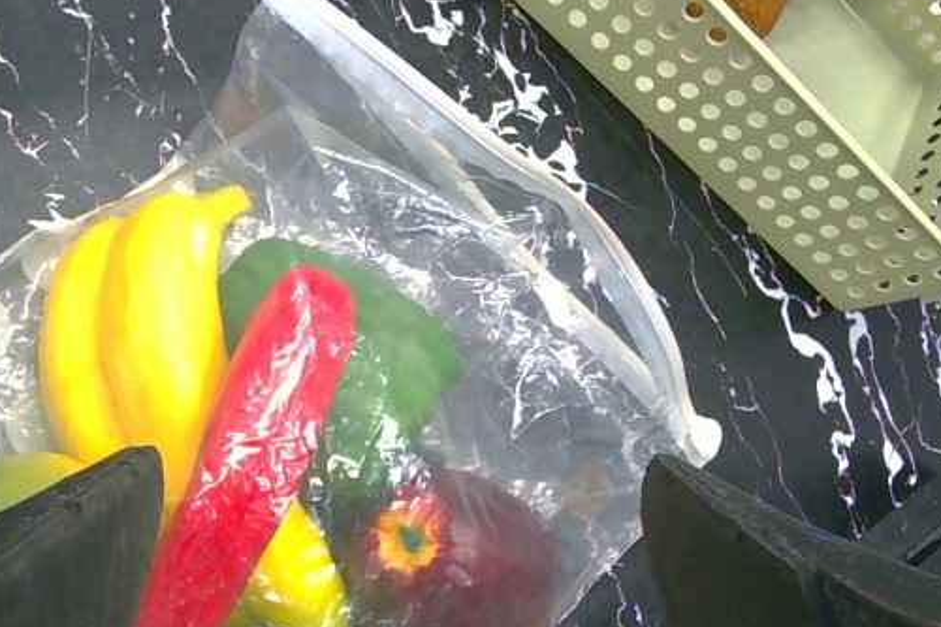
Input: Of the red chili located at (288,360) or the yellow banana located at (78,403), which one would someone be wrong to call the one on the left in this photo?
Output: The red chili
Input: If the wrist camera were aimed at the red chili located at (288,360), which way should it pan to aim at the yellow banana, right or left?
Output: Left
